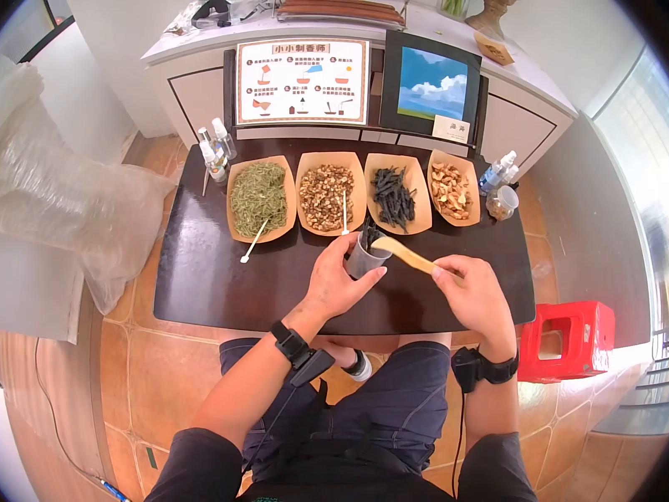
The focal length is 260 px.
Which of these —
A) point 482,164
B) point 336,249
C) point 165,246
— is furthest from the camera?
point 482,164

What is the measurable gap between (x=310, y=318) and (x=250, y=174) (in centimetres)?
27.9

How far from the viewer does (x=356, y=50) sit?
0.431 m

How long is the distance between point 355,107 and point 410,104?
0.410 feet

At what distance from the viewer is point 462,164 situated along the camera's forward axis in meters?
0.494

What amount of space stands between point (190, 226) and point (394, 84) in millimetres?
516

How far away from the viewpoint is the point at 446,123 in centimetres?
51.0

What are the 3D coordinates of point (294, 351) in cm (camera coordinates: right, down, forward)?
(-5.4, 13.7, 32.7)

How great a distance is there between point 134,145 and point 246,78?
50.04 inches

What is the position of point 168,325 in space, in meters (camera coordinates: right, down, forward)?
(-0.708, 0.314, 0.898)

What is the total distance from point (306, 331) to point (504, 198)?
0.458 m

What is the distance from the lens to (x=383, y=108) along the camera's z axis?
49.8 cm

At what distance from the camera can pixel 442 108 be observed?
49.3cm

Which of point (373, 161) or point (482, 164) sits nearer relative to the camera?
point (373, 161)

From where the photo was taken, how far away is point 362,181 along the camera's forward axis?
0.454 metres

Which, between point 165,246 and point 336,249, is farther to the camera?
point 165,246

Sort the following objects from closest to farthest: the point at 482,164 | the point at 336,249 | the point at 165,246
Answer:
the point at 336,249, the point at 165,246, the point at 482,164

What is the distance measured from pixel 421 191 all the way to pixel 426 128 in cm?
18.4

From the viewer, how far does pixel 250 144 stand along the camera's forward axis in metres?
0.964

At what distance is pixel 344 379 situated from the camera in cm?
89.3

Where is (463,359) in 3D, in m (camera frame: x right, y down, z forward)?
(0.160, 0.131, 0.266)

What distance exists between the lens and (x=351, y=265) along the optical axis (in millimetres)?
393
